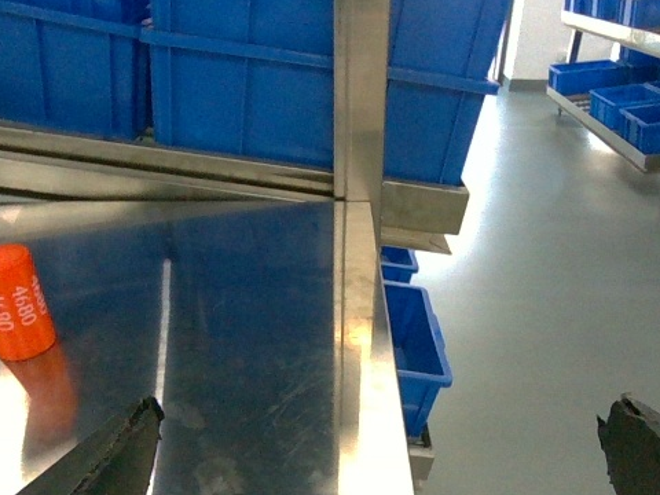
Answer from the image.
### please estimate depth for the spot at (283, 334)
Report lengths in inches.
18.8 in

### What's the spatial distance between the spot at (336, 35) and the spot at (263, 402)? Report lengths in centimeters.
44.5 cm

